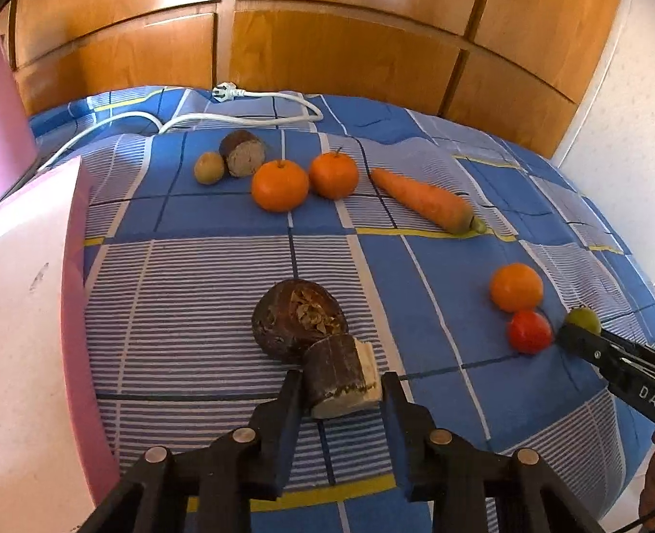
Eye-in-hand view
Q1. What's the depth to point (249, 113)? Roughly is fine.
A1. 31 cm

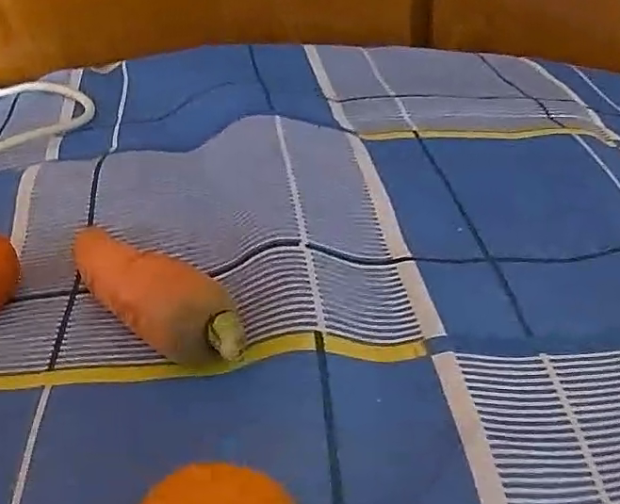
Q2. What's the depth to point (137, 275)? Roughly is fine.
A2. 19 cm

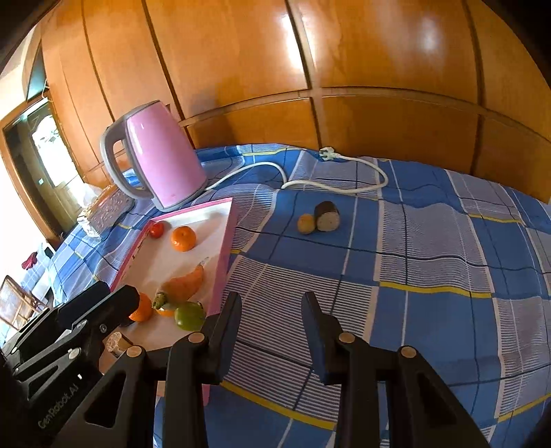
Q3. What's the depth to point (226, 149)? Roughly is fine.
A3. 51 cm

